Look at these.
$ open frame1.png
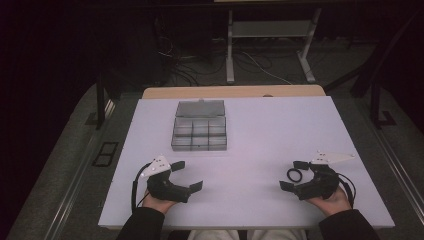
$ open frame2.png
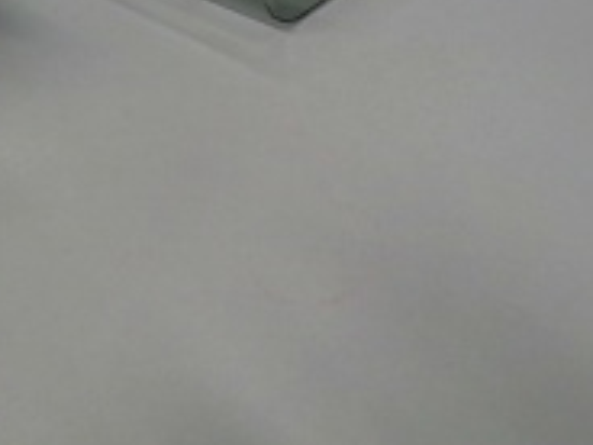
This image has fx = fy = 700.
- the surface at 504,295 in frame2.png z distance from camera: 185 millimetres
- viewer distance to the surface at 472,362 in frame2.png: 174 millimetres
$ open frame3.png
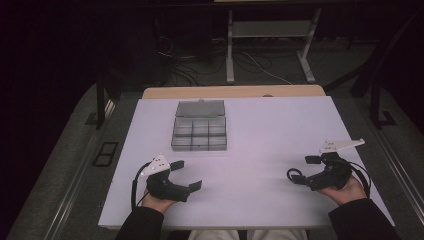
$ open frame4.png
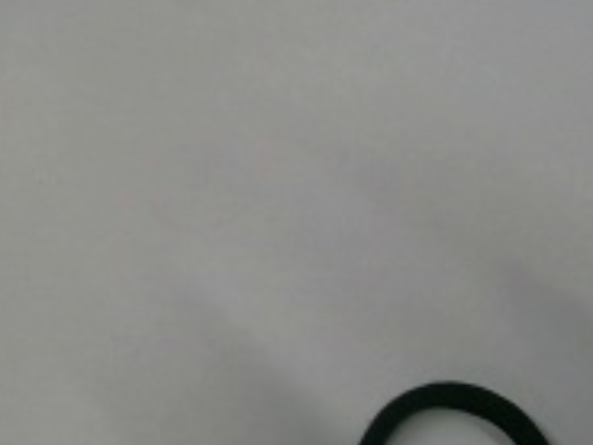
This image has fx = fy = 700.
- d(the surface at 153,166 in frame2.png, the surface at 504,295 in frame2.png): 129 millimetres
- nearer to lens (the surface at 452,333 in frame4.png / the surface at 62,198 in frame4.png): the surface at 452,333 in frame4.png
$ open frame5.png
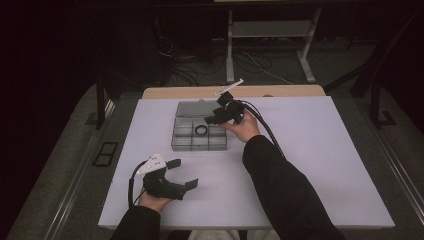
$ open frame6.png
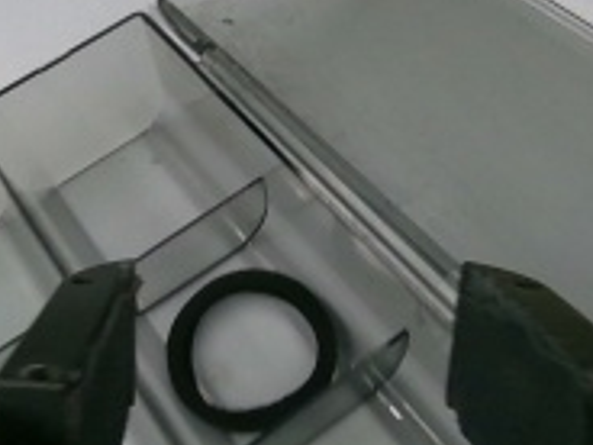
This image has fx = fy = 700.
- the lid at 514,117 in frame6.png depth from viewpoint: 231 millimetres
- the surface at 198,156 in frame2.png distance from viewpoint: 248 millimetres
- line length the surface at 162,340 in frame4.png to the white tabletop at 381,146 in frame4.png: 88 millimetres
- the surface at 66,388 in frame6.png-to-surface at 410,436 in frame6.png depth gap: 111 millimetres
